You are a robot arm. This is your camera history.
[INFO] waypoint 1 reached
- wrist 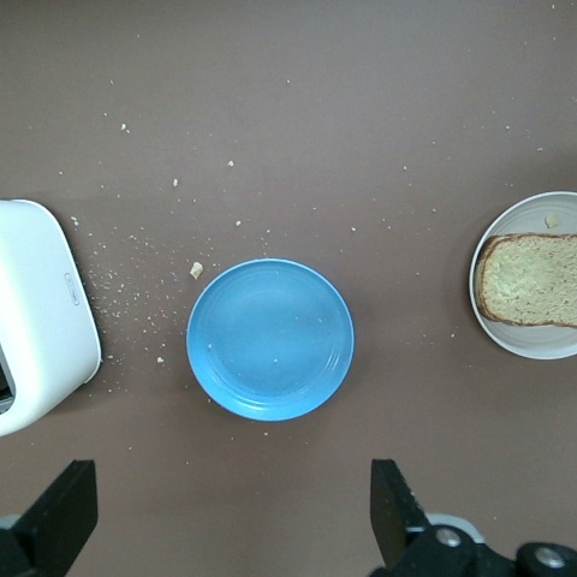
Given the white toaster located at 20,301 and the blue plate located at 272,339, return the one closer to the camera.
the white toaster

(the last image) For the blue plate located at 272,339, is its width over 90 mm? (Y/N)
Y

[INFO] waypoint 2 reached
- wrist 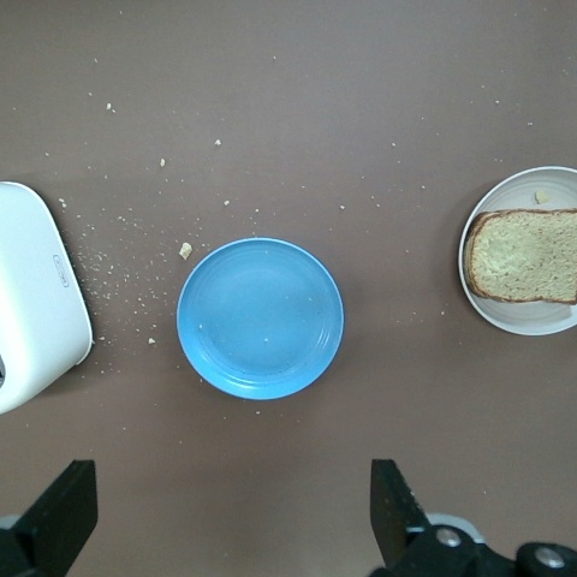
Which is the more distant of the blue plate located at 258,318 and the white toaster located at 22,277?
the blue plate

